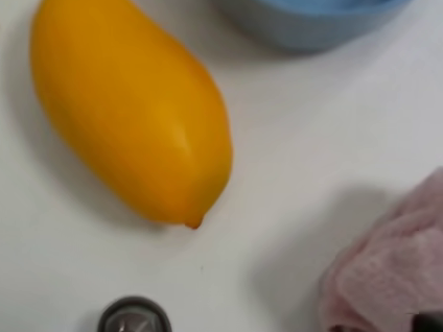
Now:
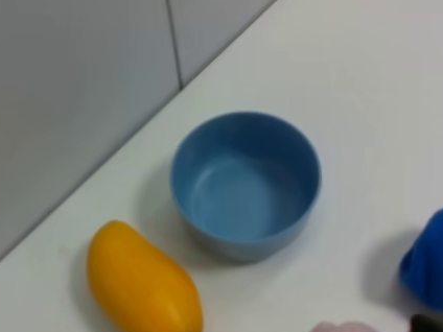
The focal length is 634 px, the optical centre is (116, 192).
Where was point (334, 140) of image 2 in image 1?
out of view
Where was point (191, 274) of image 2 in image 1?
[212, 70]
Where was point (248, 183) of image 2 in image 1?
out of view
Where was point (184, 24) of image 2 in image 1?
out of view
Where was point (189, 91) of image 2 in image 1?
out of view
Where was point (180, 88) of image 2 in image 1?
out of view
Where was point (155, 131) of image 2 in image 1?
out of view
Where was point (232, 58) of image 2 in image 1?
out of view
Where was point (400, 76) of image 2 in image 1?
out of view
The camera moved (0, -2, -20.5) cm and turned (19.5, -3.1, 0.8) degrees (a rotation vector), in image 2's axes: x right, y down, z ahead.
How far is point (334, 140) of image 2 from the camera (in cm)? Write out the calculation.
In image 1: out of view, so can't triangulate
Depth: about 54.2 cm
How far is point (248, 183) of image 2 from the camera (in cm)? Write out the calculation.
In image 1: out of view, so can't triangulate
Depth: about 53.3 cm
